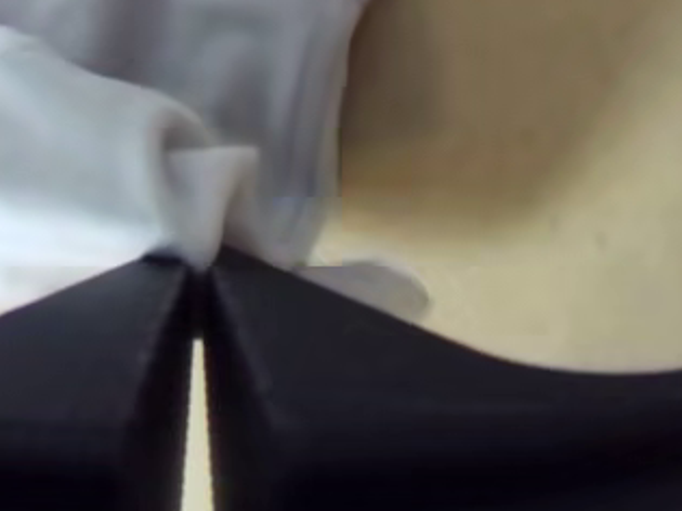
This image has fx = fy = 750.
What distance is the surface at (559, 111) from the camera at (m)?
0.200
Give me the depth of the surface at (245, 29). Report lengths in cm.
19.6
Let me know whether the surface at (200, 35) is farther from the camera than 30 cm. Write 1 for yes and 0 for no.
0
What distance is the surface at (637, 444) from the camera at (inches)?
1.8
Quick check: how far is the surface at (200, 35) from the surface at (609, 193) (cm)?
12.6
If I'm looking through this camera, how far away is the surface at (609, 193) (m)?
0.204
